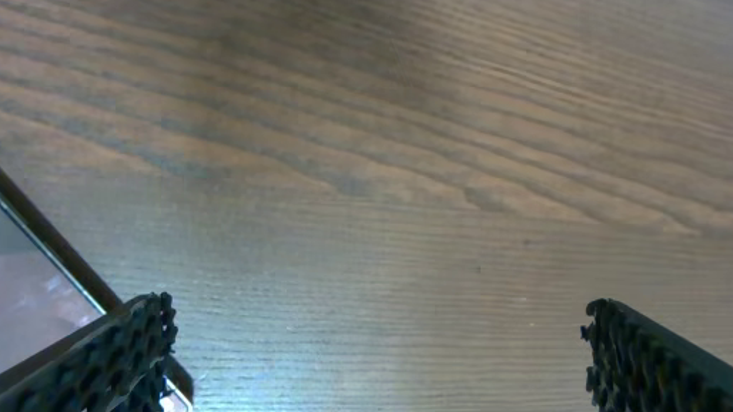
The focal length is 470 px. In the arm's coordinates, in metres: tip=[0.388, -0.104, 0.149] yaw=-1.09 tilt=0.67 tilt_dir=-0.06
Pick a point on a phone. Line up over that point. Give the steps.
Phone: pixel (20, 291)
Going straight down, the gripper lands at: (276, 255)
Offset right in the picture ≈ -0.107 m
Offset up in the picture ≈ -0.012 m
Picture right, in the arm's axes = (cos(yaw), sin(yaw)) = (cos(-1.09), sin(-1.09)) = (0.462, -0.887)
Picture up, in the arm's axes = (-sin(yaw), cos(yaw)) = (0.887, 0.462)
Move = offset right × picture right + offset up × picture up = -0.107 × (0.462, -0.887) + (-0.012) × (0.887, 0.462) = (-0.060, 0.089) m
Goal = tip + move = (0.388, -0.104) + (-0.060, 0.089) = (0.328, -0.015) m
Length of the move = √((-0.060)² + 0.089²) = 0.107 m
Lined up before the move (within 0.02 m)? 0.107 ≥ 0.02, so no
